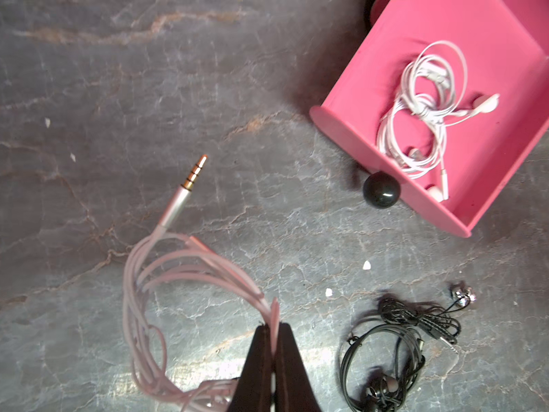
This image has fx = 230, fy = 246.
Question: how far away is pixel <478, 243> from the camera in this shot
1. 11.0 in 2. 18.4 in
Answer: 1

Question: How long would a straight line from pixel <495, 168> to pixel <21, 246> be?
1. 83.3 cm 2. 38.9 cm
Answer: 2

